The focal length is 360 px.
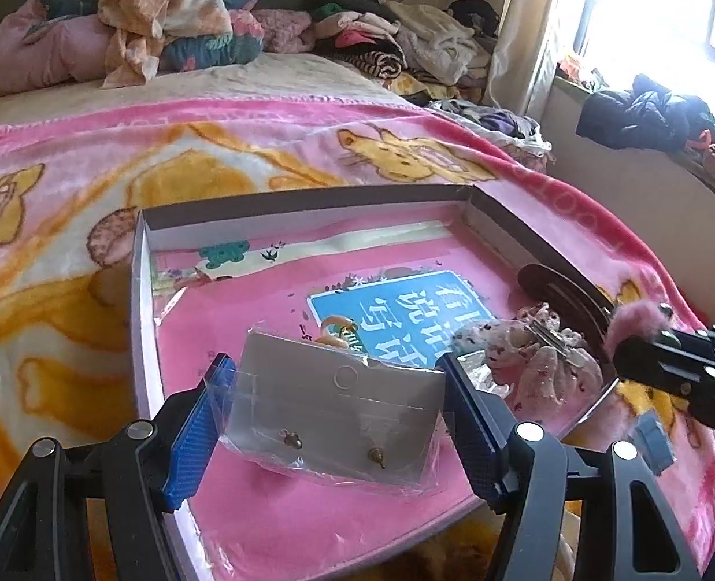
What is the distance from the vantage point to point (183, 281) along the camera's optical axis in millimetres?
211

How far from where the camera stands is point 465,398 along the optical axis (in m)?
0.093

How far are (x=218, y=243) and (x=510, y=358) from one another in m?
0.211

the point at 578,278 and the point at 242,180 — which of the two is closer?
the point at 578,278

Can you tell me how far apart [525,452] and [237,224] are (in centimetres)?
23.0

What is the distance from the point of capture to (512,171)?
0.475 metres

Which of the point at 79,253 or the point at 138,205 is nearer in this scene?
the point at 79,253

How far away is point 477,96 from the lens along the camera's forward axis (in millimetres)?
1515

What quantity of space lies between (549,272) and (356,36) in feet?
4.763

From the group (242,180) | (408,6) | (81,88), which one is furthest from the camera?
(408,6)

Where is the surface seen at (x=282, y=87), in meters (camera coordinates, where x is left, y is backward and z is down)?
(0.167, -0.715, -0.468)

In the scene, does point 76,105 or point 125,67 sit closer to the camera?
point 76,105

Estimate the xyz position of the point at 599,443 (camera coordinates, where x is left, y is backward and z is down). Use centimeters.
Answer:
(-16.0, -17.8, 10.1)

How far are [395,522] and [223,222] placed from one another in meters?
0.215

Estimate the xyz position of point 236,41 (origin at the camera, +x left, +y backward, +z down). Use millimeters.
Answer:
(348, -819, -735)

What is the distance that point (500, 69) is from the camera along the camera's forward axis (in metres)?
1.418

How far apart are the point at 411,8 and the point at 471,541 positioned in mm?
2069

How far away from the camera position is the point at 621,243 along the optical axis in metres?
0.391

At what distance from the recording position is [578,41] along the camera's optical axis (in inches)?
63.37

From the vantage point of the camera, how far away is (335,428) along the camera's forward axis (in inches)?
3.89

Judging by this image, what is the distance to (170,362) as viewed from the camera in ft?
0.546

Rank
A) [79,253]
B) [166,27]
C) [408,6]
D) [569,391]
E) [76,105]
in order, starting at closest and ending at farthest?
[569,391] < [79,253] < [76,105] < [166,27] < [408,6]

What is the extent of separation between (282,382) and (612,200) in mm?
1725
